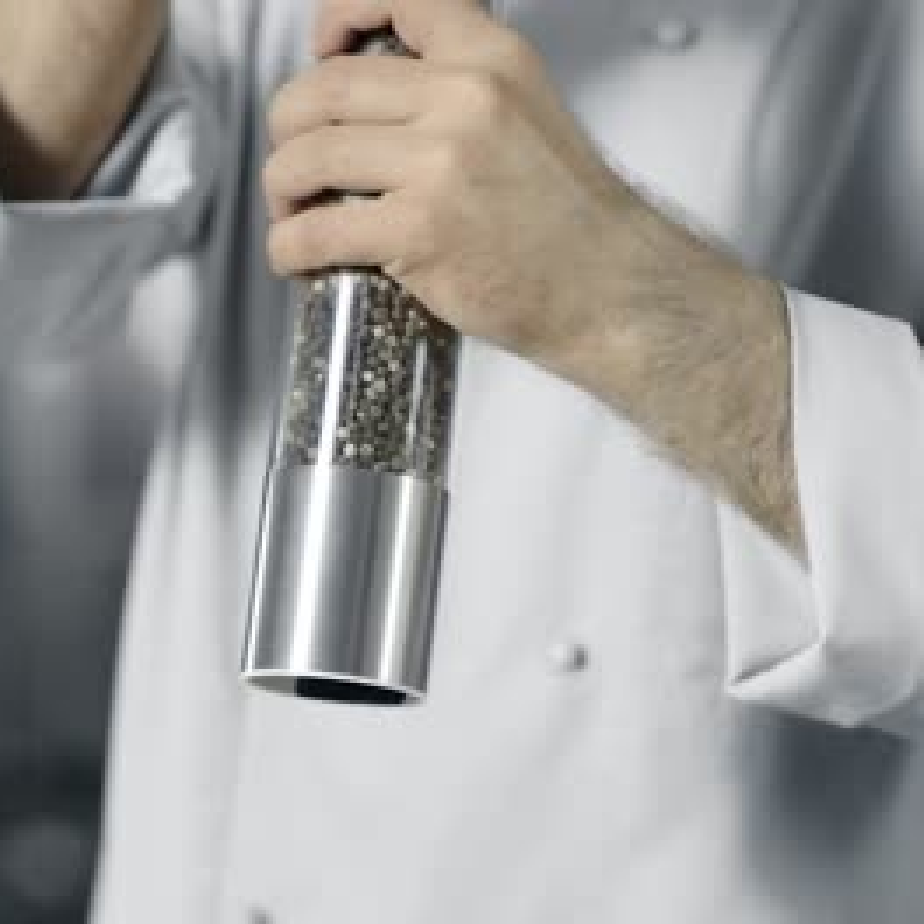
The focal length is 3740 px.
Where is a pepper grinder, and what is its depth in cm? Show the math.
Position in the image: (355, 491)
Edge pixels: (341, 701), (397, 36)
Size in the image = √((397 - 341)² + (701 - 36)²) = 667 px
True size ≈ 19.5 cm
Distance = focal length × true size / size in the image = 3740 × 19.5 / 667 = 109.3 cm
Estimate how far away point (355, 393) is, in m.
1.094
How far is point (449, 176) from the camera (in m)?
1.117
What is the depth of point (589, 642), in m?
1.330
